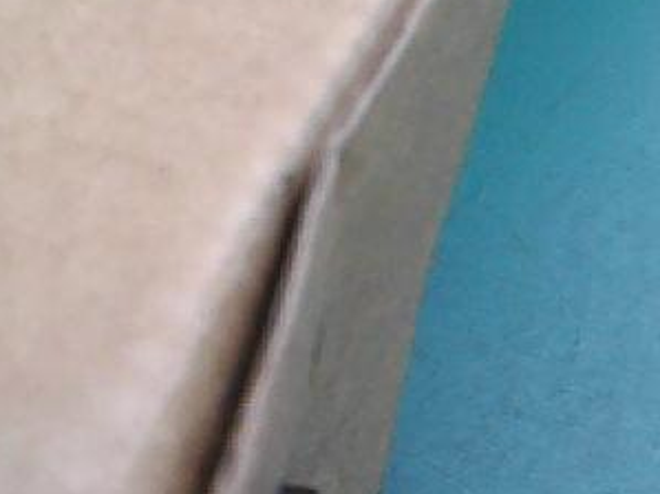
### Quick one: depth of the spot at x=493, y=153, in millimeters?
Roughly 306 mm.

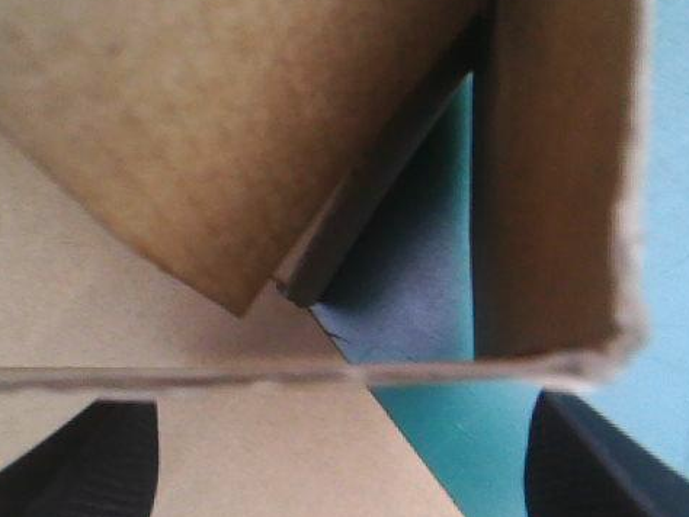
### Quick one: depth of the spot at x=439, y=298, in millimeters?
Roughly 242 mm.

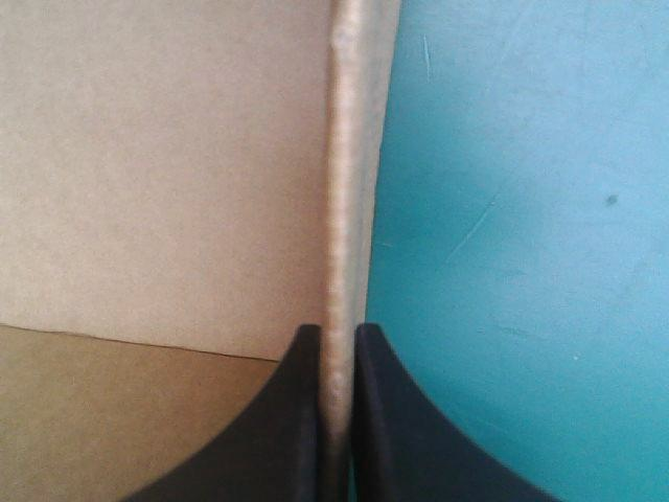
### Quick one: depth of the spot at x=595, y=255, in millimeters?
Roughly 168 mm.

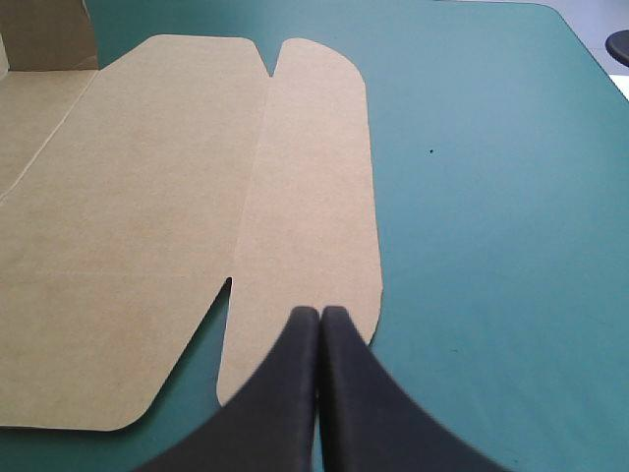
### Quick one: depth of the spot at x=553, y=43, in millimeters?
Roughly 608 mm.

